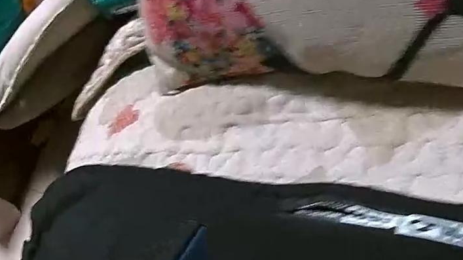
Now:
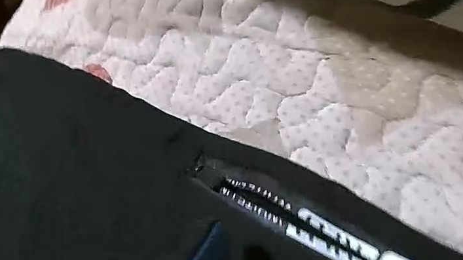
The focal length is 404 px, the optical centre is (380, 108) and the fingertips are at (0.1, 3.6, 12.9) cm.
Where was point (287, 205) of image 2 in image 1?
[339, 207]
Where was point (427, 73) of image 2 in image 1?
[409, 113]
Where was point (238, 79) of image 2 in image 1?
[290, 148]
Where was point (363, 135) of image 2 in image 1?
[379, 161]
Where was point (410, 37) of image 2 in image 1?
[393, 95]
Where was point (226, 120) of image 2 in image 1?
[289, 175]
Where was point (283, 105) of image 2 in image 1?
[324, 156]
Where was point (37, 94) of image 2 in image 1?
[127, 193]
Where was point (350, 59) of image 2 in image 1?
[359, 117]
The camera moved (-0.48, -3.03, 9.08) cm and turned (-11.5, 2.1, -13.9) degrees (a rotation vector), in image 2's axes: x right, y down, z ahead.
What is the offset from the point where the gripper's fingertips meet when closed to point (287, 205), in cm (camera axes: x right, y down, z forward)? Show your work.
In image 1: (339, 207)
Lens distortion: small
With the camera's turn undone = (339, 207) rotated by (11.5, -2.1, 13.9) degrees = (313, 111)
Shift in y = 111 - 205 = -94 px
Pixels from centre = 111 - 108 = 3 px
Depth = (focal length * move down - pixels from centre * move ahead) / shift = (404 * (-3.03) - 3 * 9.08) / (-94) = (-1224.12 - 27.24) / (-94) = -1251.36 / (-94) = 13.3 cm
Right of the camera: about -3.2 cm
Down from the camera: about 3.3 cm
From the fingertips = (right, down, depth) - fingertips = (-3.2, 3.3, 13.3) - (0.1, 3.6, 12.9) = (-3.3, -0.3, 0.4) cm
Would the fingertips close on that exact spot? maybe
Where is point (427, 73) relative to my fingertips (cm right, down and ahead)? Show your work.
In image 1: (409, 113)
Lens distortion: small
With the camera's turn undone = (409, 113) rotated by (11.5, -2.1, 13.9) degrees = (402, 37)
Shift in y = 37 - 73 = -36 px
Pixels from centre = 37 - 108 = -71 px
Depth = (focal length * move down - pixels from centre * move ahead) / shift = (404 * (-3.03) - (-71) * 9.08) / (-36) = (-1224.12 - (-644.68)) / (-36) = -579.44 / (-36) = 16.1 cm
Right of the camera = (x - centre x) * depth / focal length = (427 - 380) * 16.1 / 404 = 1.9 cm
Down from the camera = (y - centre y) * depth / focal length = (73 - 108) * 16.1 / 404 = -1.4 cm
From the fingertips = (right, down, depth) - fingertips = (1.9, -1.4, 16.1) - (0.1, 3.6, 12.9) = (1.8, -5.0, 3.2) cm
Would the fingertips close on that exact spot? no
